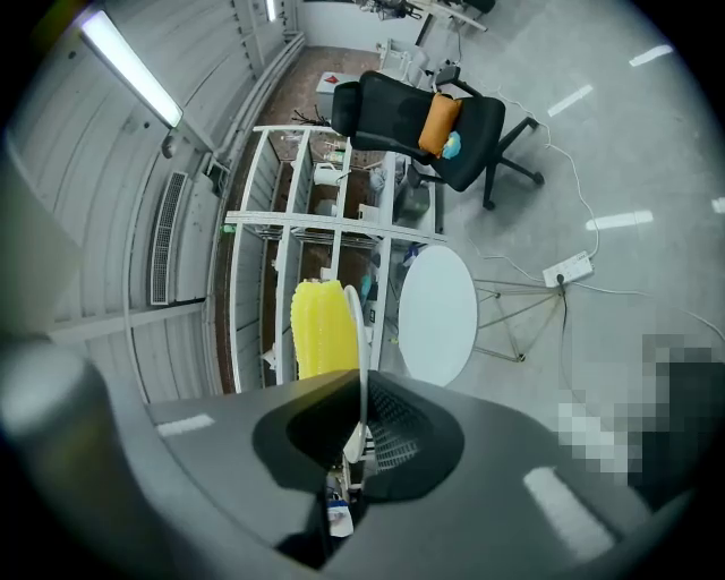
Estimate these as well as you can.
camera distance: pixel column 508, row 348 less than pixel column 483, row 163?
no

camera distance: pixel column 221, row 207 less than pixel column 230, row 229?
no

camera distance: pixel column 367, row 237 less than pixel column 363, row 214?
no

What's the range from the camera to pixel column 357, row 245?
1.82 m

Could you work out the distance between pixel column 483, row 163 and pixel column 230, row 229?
1.73 m

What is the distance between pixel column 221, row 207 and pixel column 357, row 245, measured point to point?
1.65 m

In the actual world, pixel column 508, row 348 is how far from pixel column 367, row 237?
1.61 m

